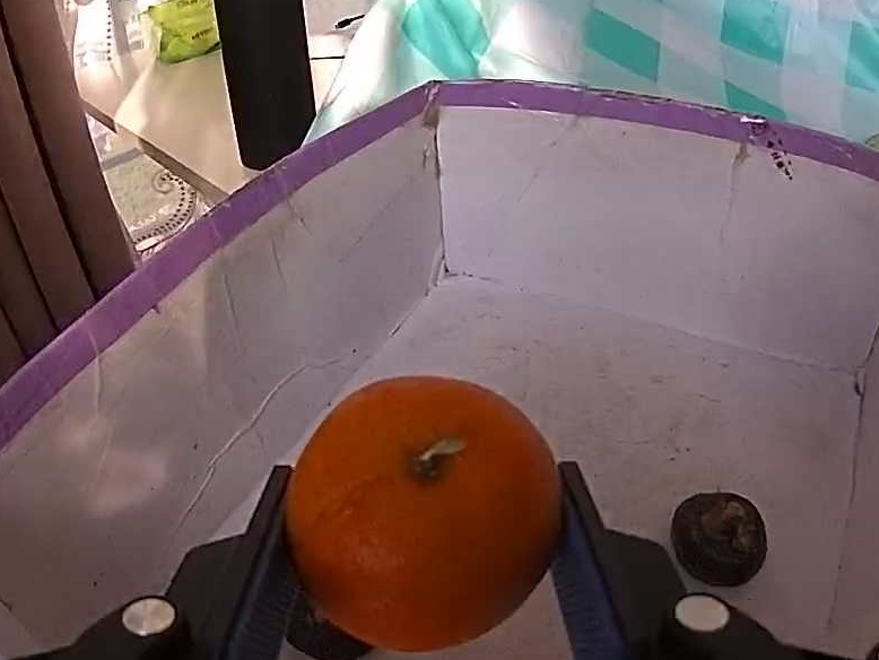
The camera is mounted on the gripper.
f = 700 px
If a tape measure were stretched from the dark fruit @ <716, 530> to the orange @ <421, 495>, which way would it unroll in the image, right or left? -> left
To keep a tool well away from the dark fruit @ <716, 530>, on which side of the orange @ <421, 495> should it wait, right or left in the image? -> left
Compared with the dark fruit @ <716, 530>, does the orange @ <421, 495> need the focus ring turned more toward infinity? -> no
